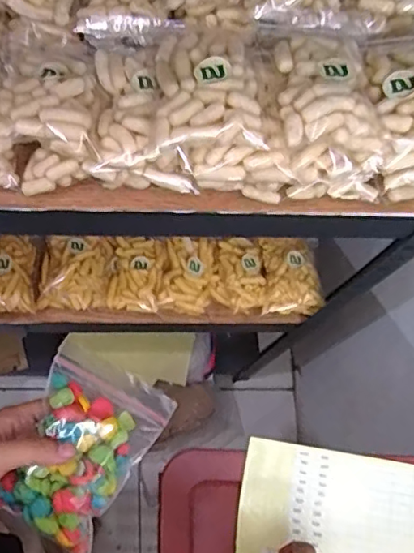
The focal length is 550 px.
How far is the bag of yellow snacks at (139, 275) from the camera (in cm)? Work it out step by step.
Opposite edges: (136, 237), (136, 312)
Real size ≈ 11.0 cm
Apparent size = 312 − 237 = 75 px
Depth = focal length × real size ÷ apparent size = 550 × 11.0 ÷ 75 = 80.7 cm
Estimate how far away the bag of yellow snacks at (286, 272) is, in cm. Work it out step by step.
Opposite edges: (289, 238), (289, 315)
Real size ≈ 11.5 cm
Apparent size = 315 − 238 = 77 px
Depth = focal length × real size ÷ apparent size = 550 × 11.5 ÷ 77 = 82.1 cm
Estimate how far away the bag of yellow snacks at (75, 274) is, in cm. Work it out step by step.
Opposite edges: (40, 273), (110, 273)
Real size ≈ 10.1 cm
Apparent size = 110 − 40 = 70 px
Depth = focal length × real size ÷ apparent size = 550 × 10.1 ÷ 70 = 79.4 cm
